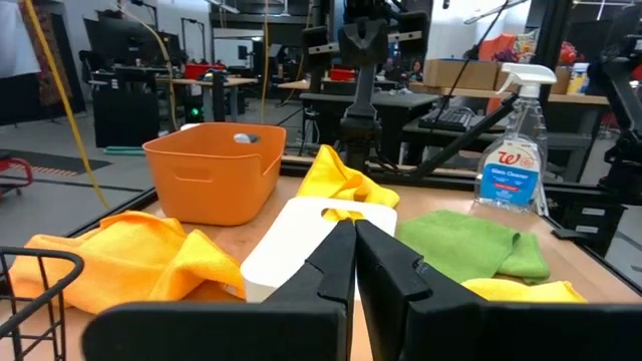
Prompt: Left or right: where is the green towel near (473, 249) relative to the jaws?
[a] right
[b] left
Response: [a]

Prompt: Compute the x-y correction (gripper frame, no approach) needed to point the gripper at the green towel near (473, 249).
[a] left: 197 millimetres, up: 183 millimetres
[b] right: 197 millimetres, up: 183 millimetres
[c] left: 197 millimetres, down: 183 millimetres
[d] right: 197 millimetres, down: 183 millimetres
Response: [d]

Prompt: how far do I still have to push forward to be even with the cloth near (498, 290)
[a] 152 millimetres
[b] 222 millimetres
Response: [a]

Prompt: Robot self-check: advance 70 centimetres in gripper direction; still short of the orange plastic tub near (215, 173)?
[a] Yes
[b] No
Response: [b]

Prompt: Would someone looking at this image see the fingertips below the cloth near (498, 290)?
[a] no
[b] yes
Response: [a]

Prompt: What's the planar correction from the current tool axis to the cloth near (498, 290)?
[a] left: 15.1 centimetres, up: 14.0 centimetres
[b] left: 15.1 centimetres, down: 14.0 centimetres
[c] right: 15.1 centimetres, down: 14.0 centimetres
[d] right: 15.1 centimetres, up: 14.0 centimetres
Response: [c]

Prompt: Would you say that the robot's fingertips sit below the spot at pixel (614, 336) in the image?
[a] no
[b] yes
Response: [a]

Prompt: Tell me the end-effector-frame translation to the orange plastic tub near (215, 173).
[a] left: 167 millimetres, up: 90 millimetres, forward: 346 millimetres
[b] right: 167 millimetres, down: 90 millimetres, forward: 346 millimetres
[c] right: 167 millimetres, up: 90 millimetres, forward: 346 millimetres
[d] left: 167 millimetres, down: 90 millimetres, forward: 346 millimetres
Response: [d]

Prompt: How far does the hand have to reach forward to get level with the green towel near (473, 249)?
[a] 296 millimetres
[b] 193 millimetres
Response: [a]

